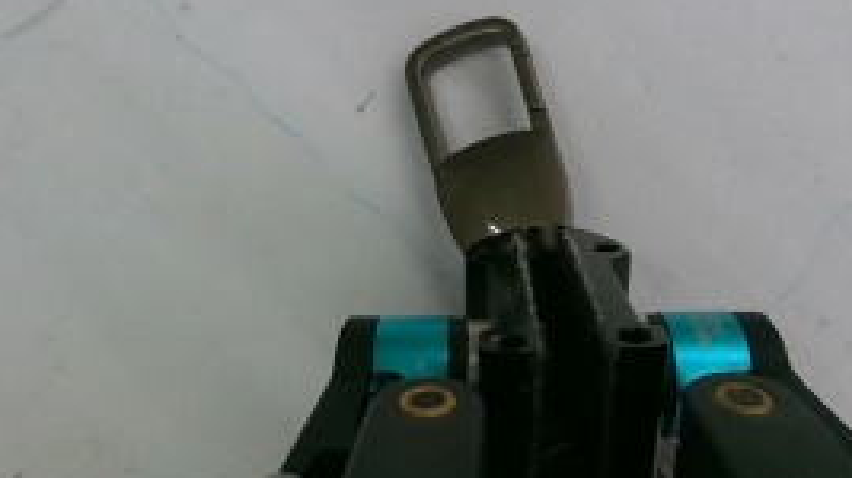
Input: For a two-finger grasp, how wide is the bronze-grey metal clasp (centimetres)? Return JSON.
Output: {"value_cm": 2.0}
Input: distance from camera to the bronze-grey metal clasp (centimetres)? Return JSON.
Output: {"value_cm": 9.2}
